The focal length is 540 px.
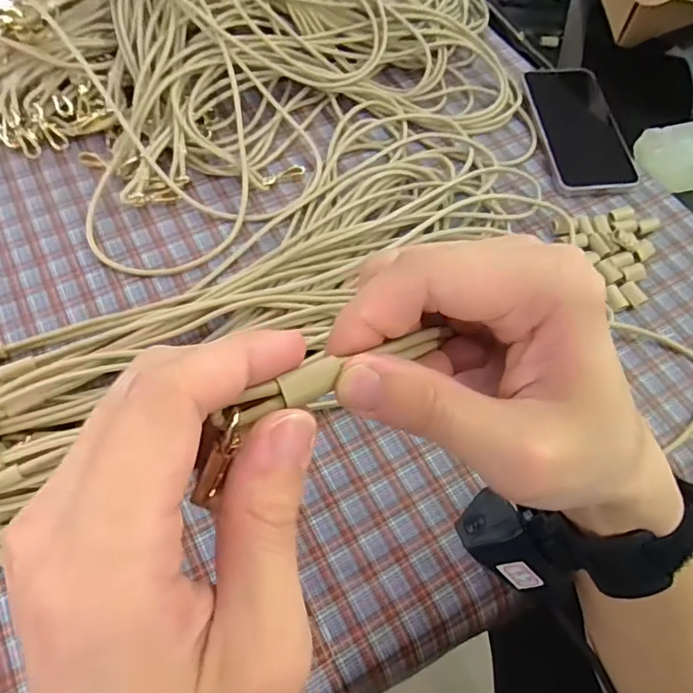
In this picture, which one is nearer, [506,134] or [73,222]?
[73,222]

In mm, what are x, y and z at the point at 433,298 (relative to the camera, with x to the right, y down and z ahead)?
(27, -14, 163)

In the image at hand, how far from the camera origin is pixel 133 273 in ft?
1.351

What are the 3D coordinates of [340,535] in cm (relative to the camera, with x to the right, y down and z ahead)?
(-0.3, 11.1, 31.5)

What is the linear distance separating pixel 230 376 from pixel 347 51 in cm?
47.4

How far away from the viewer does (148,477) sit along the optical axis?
0.122 meters

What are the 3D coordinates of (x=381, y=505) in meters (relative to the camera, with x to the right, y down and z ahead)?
(0.022, 0.097, 0.324)

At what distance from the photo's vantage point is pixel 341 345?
16.9cm

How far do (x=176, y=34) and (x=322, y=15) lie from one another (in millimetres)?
132

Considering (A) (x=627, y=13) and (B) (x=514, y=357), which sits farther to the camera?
(A) (x=627, y=13)

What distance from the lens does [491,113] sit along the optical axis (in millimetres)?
504

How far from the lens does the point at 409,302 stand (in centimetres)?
16.3

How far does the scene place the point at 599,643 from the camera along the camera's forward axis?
0.952ft

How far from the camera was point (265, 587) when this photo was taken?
134 millimetres

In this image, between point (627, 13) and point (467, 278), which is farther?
point (627, 13)

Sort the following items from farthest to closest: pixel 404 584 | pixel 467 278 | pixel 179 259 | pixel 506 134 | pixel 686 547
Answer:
pixel 506 134 → pixel 179 259 → pixel 404 584 → pixel 686 547 → pixel 467 278

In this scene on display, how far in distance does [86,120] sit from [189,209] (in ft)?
0.428

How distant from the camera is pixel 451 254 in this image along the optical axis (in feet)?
0.537

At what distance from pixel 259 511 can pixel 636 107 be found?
26.03 inches

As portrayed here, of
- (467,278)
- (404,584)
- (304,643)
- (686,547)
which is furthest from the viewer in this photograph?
(404,584)

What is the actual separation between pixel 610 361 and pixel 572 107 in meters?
0.433

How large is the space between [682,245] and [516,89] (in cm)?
21.6

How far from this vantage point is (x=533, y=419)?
15.7cm
